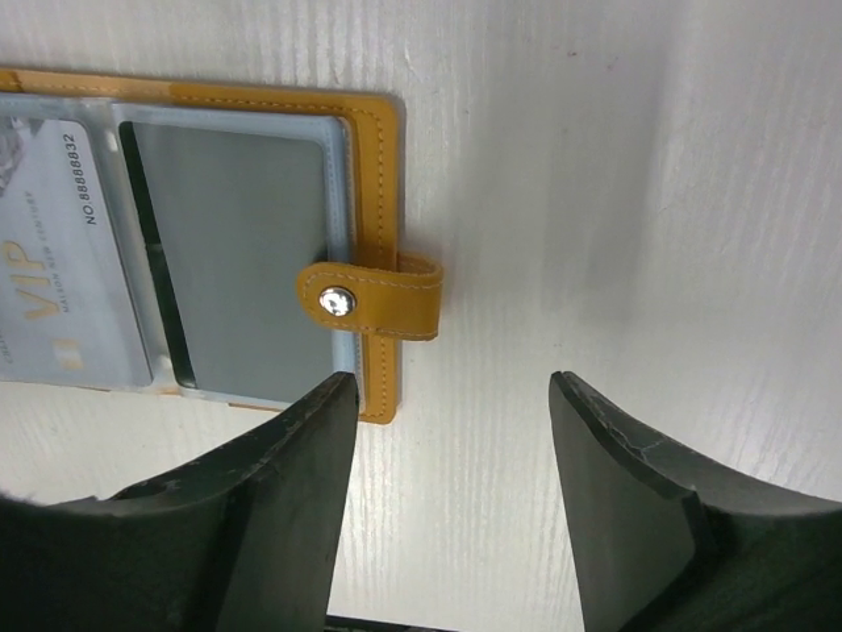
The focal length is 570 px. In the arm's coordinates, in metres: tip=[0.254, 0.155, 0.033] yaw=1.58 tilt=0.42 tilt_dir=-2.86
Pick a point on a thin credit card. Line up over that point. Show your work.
Thin credit card: at (12, 211)
Going straight down, the gripper lands at: (463, 330)
Error right in the image ≈ -0.137 m
Error up in the image ≈ 0.034 m
Image right, in the arm's axes = (cos(yaw), sin(yaw)) = (cos(1.58), sin(1.58)) = (-0.009, 1.000)
Image up, in the arm's axes = (-sin(yaw), cos(yaw)) = (-1.000, -0.009)
Move = error right × image right + error up × image up = -0.137 × (-0.009, 1.000) + 0.034 × (-1.000, -0.009) = (-0.033, -0.137) m
Target = tip + move = (0.254, 0.155) + (-0.033, -0.137) = (0.221, 0.018) m
Distance to move = √((-0.033)² + (-0.137)²) = 0.141 m
Already lined up (within 0.02 m)? 0.141 ≥ 0.02, so no
